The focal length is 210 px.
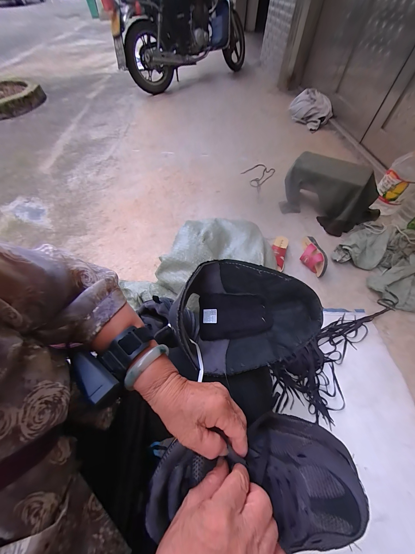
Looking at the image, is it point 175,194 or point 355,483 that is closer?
point 355,483

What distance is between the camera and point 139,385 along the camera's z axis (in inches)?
9.45

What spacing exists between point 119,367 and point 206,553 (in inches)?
6.80

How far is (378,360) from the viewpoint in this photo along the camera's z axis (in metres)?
0.74

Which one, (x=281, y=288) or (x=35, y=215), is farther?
(x=35, y=215)

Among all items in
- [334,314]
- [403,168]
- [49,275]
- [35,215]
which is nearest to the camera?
[49,275]

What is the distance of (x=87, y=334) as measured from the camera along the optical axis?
257mm

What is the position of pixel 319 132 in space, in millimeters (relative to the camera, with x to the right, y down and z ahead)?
(988, -1274, 1832)

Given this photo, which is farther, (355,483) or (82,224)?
(82,224)

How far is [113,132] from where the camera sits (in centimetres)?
197.6

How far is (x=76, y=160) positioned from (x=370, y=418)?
2421mm

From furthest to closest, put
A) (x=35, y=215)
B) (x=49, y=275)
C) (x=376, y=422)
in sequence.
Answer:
1. (x=35, y=215)
2. (x=376, y=422)
3. (x=49, y=275)

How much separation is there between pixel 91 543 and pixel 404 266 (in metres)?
1.25

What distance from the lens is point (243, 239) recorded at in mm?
898

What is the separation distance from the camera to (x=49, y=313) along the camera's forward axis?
233 millimetres

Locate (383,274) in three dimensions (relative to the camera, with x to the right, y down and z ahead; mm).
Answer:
(793, -11, 932)

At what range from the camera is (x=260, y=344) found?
0.34 metres

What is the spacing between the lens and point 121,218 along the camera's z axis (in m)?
1.32

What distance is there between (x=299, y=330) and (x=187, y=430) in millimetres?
216

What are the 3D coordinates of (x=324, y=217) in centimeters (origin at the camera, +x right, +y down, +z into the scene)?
(64.7, -33.1, 114.8)

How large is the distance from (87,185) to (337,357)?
185.2 centimetres

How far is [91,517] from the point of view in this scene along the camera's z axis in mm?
226

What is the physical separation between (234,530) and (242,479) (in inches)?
1.49
